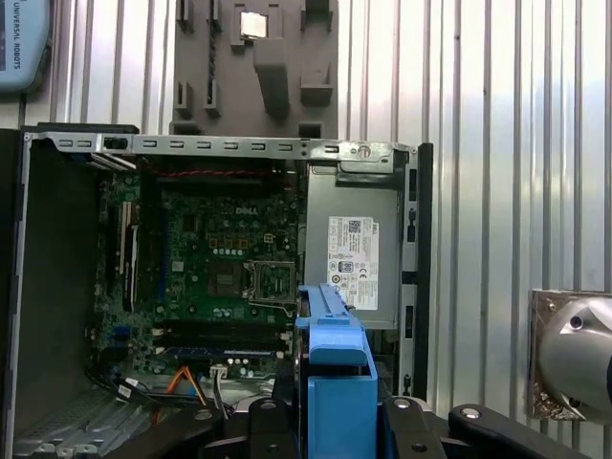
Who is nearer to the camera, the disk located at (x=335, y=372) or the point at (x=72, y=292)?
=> The disk located at (x=335, y=372)
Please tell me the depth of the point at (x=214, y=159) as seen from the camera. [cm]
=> 31.2 centimetres
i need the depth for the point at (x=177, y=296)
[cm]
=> 45.7 centimetres
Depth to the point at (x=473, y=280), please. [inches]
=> 18.9 inches
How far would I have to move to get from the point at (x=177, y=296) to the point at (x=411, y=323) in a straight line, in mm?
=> 283 millimetres
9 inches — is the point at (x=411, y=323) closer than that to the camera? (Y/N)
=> N
